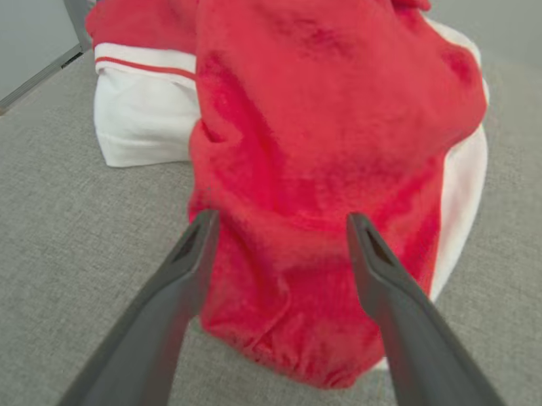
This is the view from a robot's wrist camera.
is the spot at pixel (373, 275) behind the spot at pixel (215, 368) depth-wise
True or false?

False.

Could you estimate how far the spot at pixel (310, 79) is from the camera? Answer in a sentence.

The camera is 12.1 cm from the spot at pixel (310, 79).

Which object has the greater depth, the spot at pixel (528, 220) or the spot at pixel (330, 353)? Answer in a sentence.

The spot at pixel (528, 220) is the more distant one.

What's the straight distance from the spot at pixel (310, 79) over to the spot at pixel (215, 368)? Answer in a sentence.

It's about 11.5 cm.

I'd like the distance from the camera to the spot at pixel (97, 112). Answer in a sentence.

That's 16.5 cm.

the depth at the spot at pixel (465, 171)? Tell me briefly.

Maybe 14.9 cm.

